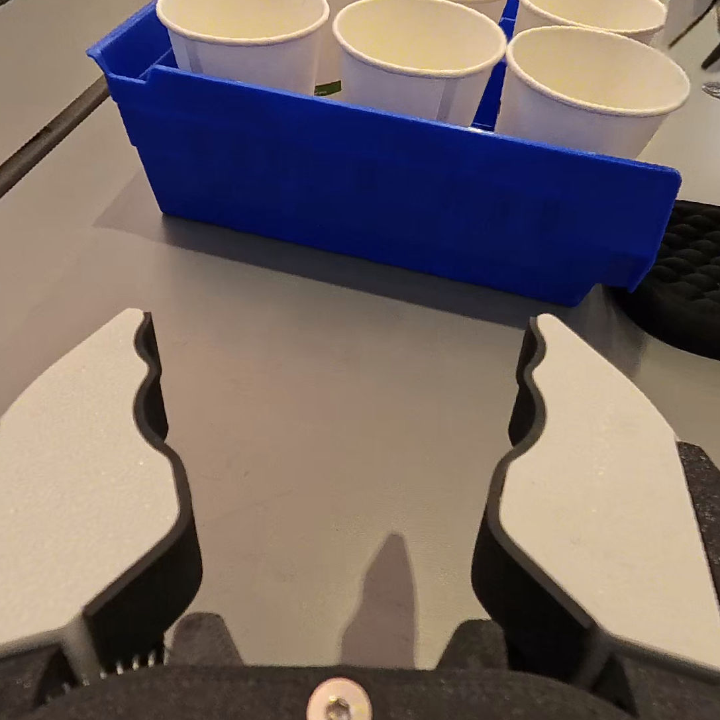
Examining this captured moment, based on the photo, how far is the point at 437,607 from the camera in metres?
0.212

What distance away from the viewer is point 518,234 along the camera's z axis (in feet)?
0.905

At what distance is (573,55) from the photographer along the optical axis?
0.930ft

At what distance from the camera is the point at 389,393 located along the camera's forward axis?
0.885 feet

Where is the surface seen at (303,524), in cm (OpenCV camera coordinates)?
(-2.4, 6.8, 22.7)

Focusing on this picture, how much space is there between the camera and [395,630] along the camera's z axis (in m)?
0.206

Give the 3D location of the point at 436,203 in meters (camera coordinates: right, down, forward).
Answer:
(0.039, -0.082, 0.271)

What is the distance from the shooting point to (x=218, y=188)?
30.1 cm

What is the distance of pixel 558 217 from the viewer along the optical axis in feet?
0.853

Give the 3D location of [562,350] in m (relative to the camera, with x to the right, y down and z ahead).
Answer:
(0.041, -0.003, 0.111)

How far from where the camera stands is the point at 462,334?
0.975ft

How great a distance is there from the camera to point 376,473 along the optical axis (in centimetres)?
24.3
